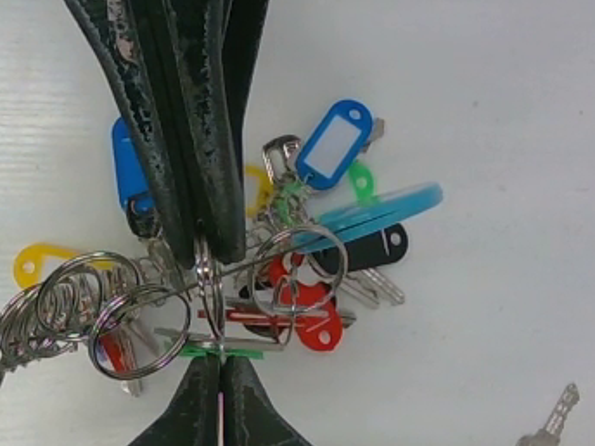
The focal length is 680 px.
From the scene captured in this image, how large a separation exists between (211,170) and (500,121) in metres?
0.259

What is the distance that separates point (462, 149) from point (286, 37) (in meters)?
0.099

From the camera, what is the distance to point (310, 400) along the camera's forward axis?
0.306 m

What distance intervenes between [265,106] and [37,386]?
0.161m

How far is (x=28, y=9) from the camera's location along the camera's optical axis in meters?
0.292

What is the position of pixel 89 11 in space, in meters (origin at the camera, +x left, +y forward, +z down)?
(0.031, 0.101, -0.031)

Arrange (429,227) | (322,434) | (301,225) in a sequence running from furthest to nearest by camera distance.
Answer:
1. (429,227)
2. (322,434)
3. (301,225)

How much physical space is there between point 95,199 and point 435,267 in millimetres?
160

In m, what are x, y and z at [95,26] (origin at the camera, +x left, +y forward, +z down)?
(0.030, 0.102, -0.029)

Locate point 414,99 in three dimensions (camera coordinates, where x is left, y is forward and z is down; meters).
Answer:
(-0.054, 0.333, -0.058)

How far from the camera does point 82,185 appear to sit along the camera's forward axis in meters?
0.290

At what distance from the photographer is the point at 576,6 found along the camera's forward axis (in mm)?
361

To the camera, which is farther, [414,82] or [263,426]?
[414,82]

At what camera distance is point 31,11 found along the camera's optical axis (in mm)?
292

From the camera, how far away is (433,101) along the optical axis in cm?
33.6

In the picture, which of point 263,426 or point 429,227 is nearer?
point 263,426

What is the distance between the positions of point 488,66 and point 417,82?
38 millimetres

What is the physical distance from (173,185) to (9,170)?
197 mm

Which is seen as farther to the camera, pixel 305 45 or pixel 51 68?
pixel 305 45

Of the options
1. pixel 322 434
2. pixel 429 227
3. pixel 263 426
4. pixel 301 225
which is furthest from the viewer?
pixel 429 227

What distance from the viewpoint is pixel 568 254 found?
0.346 metres

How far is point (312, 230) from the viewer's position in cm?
27.4

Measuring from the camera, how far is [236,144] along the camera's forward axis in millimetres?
135
